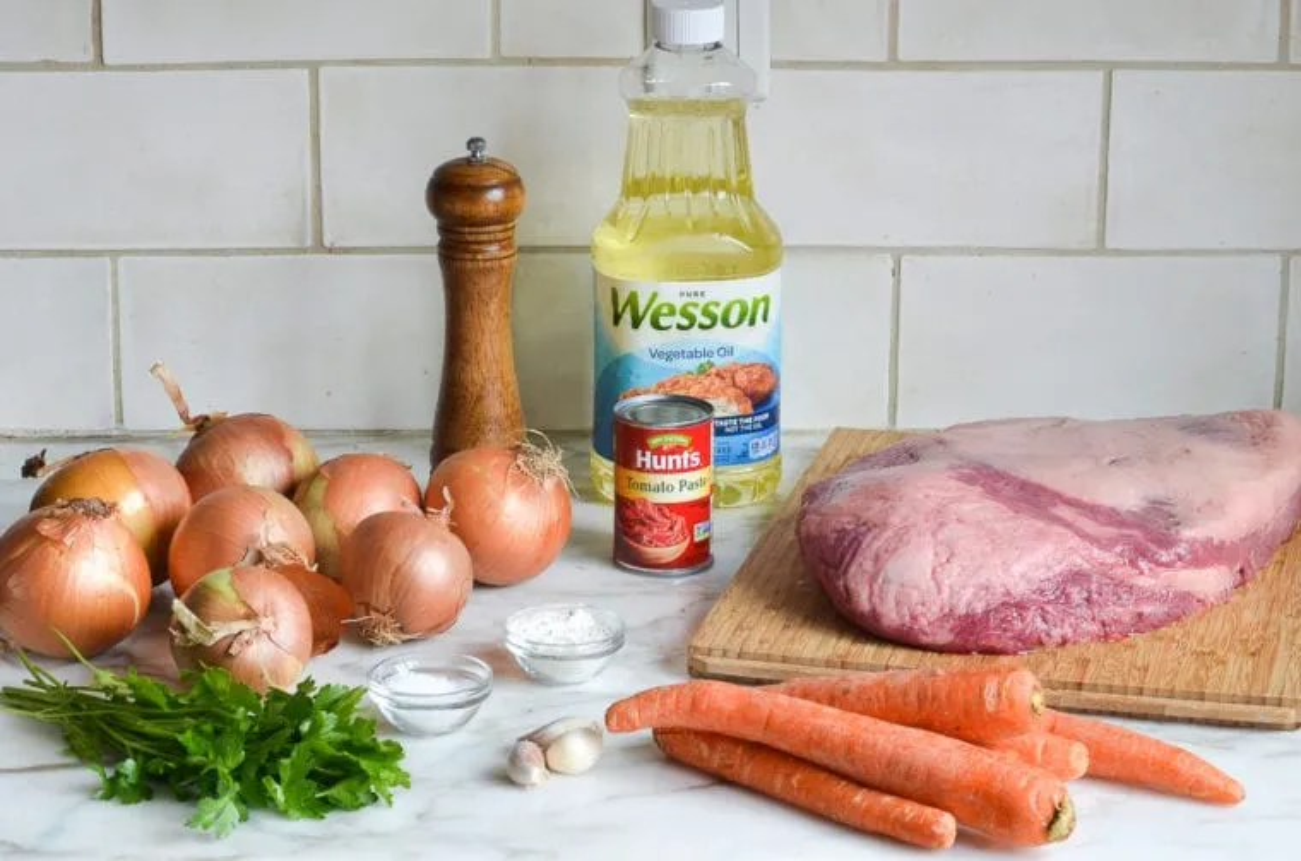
What's the range from the camera to pixel 1128,329 in m?
=> 1.87 m.
What's the range from the camera to the carrot at 867,754 in m?
=> 1.39 m.
What's the range from the camera to the wooden pepper grinder in m?
=> 1.75 m.
